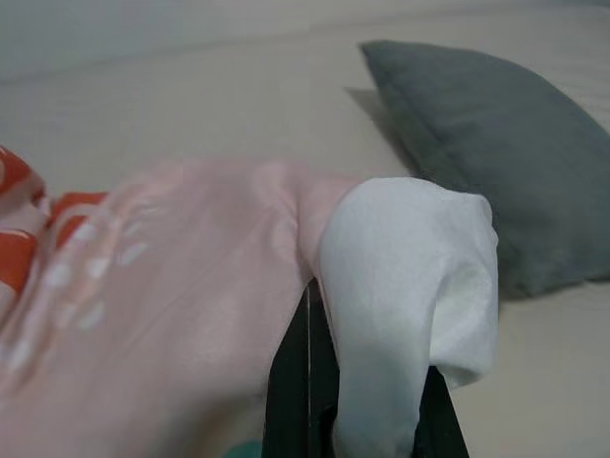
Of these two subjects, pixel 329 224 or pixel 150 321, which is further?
pixel 150 321

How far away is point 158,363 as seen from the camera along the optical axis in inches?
4.29

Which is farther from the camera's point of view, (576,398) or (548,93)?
(548,93)

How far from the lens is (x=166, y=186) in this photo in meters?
0.223

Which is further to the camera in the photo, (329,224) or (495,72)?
(495,72)

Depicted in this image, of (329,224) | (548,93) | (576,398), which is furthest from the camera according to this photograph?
(548,93)

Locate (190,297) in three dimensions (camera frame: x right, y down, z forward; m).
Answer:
(-0.036, 0.022, 0.127)

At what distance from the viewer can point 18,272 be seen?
7.08 inches

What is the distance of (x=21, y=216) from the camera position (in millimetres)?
211

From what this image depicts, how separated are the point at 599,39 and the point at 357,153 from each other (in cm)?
65.0

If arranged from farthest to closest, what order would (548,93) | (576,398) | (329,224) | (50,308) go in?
(548,93) > (576,398) > (50,308) > (329,224)

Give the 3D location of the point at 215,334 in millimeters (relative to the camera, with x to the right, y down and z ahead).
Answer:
(-24, 28, 107)

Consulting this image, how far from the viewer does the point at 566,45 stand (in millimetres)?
796

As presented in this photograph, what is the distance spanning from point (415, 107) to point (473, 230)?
430 mm

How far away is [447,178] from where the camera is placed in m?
0.432

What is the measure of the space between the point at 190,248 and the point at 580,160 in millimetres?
398

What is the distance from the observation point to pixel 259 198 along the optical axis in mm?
165

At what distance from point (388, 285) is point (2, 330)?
0.545ft

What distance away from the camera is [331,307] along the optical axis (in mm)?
74

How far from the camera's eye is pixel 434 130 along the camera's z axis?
449 mm

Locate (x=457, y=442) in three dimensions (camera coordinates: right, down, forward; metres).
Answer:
(0.023, 0.033, 0.061)

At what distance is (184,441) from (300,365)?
46 millimetres

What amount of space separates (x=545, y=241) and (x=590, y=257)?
0.053 metres
